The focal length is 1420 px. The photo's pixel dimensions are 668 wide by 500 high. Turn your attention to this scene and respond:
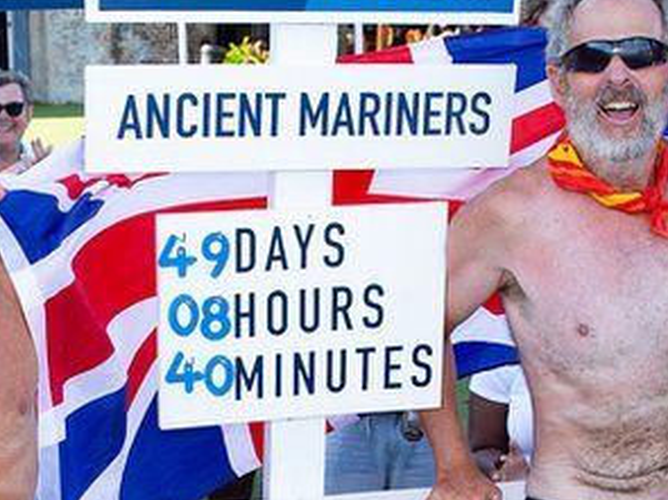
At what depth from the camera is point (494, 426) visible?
5250 mm

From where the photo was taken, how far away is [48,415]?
9.85ft

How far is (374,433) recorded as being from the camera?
522cm

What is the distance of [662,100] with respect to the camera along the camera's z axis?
9.30 ft

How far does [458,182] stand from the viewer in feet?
11.5

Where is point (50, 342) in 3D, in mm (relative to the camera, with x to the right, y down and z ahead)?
(-606, 198, 3003)

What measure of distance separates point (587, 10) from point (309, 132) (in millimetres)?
614

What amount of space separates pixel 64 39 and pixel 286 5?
21.9 meters

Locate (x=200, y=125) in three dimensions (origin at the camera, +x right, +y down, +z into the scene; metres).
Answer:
(-0.25, -0.23, 2.64)

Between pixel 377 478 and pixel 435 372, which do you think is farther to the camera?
pixel 377 478

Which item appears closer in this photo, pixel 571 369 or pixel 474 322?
pixel 571 369

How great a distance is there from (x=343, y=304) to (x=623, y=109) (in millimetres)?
658

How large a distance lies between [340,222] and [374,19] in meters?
0.38

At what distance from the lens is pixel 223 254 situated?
2642mm

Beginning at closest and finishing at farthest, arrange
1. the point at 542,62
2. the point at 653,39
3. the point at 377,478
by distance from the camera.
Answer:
the point at 653,39 < the point at 542,62 < the point at 377,478

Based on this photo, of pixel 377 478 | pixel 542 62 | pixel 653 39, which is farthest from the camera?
pixel 377 478

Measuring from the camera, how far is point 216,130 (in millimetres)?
2653

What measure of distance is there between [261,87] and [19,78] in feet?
14.7

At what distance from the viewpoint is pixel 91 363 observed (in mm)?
3066

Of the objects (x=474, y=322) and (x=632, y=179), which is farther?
(x=474, y=322)

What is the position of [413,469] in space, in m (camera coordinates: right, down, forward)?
(0.29, 0.82, 5.28)

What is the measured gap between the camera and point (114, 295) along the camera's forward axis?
315 centimetres

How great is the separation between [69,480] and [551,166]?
1224 millimetres
